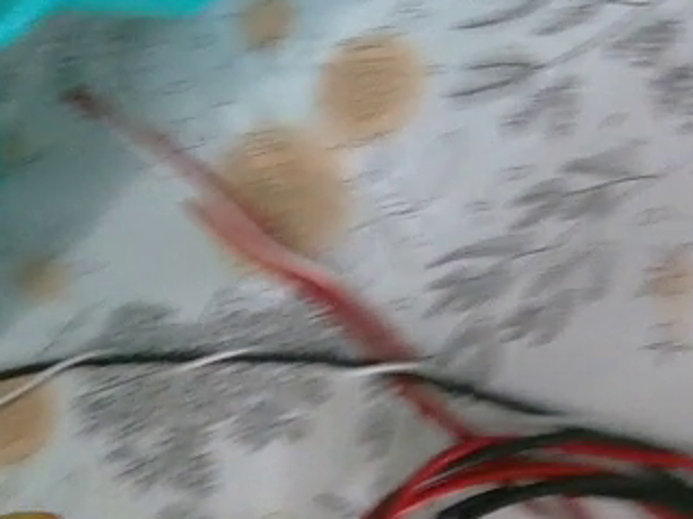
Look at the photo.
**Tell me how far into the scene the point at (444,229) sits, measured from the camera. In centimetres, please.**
23.1 cm

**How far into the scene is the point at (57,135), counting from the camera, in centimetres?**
26.6 cm

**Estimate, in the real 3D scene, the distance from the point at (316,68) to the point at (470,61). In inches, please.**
1.8 in

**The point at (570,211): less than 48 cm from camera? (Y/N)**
Y

